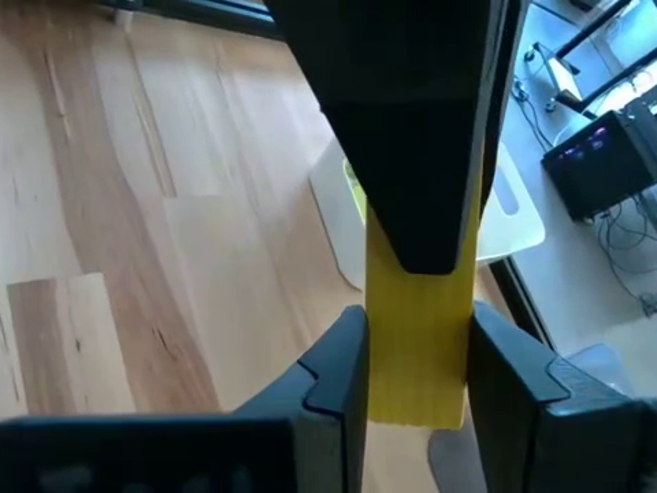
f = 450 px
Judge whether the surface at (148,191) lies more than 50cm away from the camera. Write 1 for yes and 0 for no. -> 0
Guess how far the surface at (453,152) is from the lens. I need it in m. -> 0.072m
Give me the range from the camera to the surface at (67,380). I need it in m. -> 0.242m
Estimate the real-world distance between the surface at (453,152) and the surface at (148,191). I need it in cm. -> 27.9cm
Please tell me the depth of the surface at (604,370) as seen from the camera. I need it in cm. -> 38.5cm
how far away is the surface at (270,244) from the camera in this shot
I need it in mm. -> 343mm
